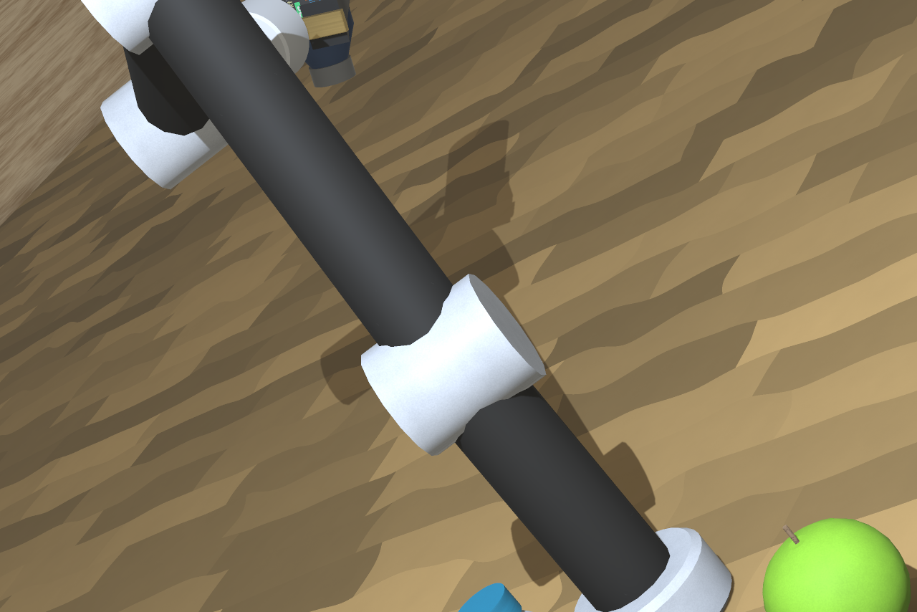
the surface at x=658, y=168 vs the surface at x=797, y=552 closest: The surface at x=797, y=552
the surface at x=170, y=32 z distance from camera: 4.0 feet
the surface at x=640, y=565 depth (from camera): 4.2 feet
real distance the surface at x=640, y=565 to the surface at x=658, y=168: 2.5 feet
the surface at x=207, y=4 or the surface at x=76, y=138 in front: The surface at x=207, y=4
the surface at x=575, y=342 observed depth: 5.8 feet
